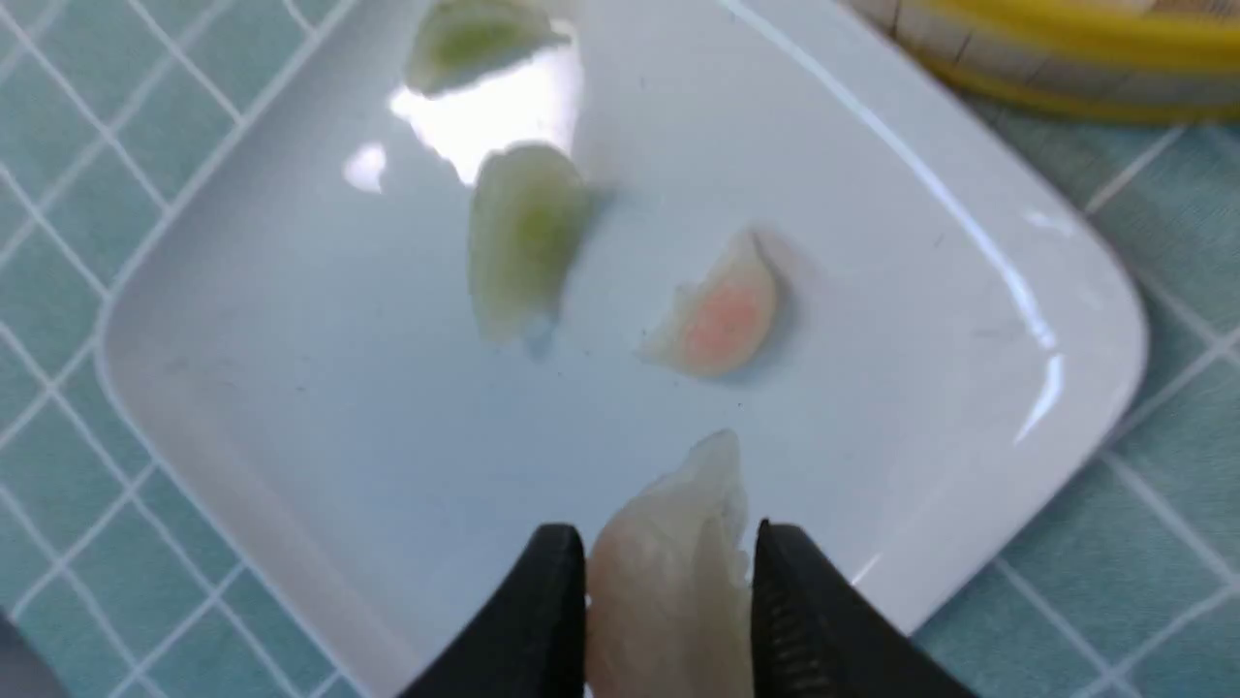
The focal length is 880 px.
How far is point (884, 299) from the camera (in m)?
0.257
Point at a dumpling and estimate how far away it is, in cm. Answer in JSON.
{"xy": [703, 342], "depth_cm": 26.8}
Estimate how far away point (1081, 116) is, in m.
0.245
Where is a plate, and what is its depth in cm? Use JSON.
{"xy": [376, 442], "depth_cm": 29.6}
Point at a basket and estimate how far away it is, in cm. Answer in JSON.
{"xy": [1112, 64], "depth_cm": 21.1}
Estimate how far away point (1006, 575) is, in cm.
25.4
